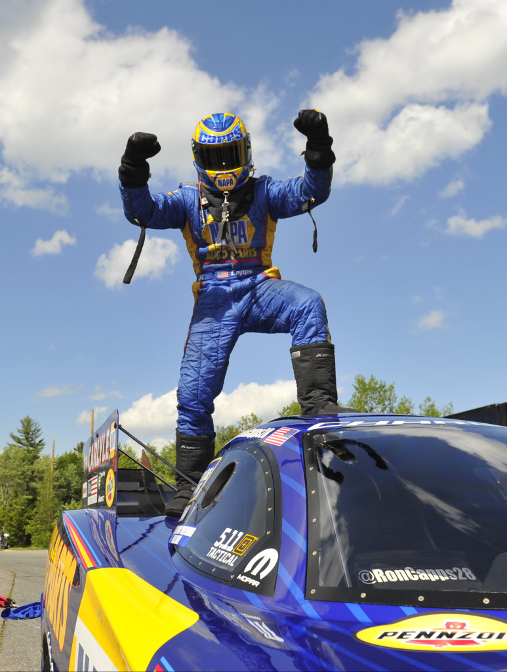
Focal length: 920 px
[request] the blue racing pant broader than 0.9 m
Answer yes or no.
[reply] no
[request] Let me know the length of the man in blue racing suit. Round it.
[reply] around 1.8 m
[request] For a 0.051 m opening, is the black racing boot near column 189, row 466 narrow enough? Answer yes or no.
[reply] no
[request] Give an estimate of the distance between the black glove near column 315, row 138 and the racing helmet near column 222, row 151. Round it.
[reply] around 0.5 m
